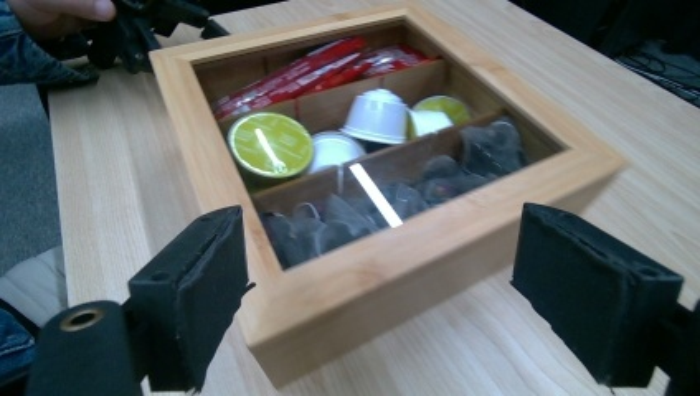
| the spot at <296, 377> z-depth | 20.3 cm. |
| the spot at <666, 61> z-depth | 162.3 cm. |
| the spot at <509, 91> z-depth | 26.1 cm. |
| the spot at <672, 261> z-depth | 26.6 cm. |
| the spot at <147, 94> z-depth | 36.3 cm. |
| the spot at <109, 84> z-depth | 37.1 cm. |
